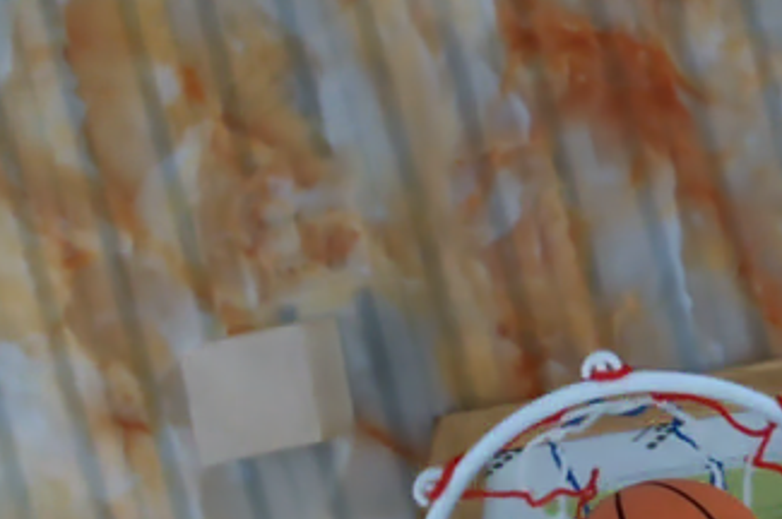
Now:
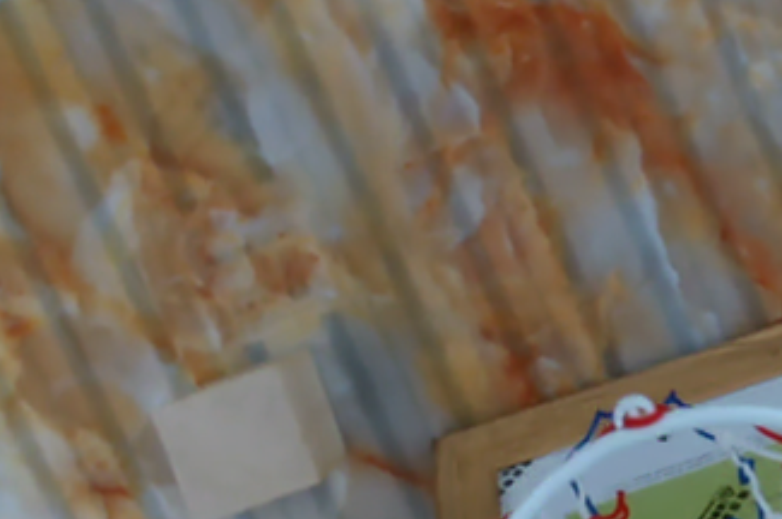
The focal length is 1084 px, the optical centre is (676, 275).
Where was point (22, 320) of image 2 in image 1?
[81, 252]
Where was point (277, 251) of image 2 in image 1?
[324, 223]
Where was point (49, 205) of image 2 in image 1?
[124, 150]
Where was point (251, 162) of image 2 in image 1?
[313, 138]
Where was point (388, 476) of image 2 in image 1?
[388, 451]
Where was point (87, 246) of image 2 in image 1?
[152, 193]
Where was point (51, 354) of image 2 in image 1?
[101, 287]
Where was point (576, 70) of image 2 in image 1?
[626, 96]
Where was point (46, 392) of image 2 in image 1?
[90, 323]
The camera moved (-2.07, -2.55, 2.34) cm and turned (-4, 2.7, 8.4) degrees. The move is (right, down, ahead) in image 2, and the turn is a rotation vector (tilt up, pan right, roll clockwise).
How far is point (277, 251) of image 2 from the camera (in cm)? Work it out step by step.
Same point in image 1: (324, 223)
Lens distortion: small
Without the rotation = (324, 223) rotated by (4, -2.7, -8.4) degrees = (256, 203)
Disparity in y = 203 - 251 = -48 px
Pixels from centre = 203 - 275 = -72 px
Depth = (focal length · move down - pixels from centre · move ahead) / disparity = (1084 · (-2.55) - (-72) · 2.34) / (-48) = (-2764.2 - (-168.48)) / (-48) = -2595.72 / (-48) = 54.1 cm
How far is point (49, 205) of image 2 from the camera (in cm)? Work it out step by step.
Same point in image 1: (124, 150)
Lens distortion: small
Without the rotation = (124, 150) rotated by (4, -2.7, -8.4) degrees = (35, 158)
Disparity in y = 158 - 205 = -47 px
Pixels from centre = 158 - 275 = -117 px
Depth = (focal length · move down - pixels from centre · move ahead) / disparity = (1084 · (-2.55) - (-117) · 2.34) / (-47) = (-2764.2 - (-273.78)) / (-47) = -2490.42 / (-47) = 53.0 cm
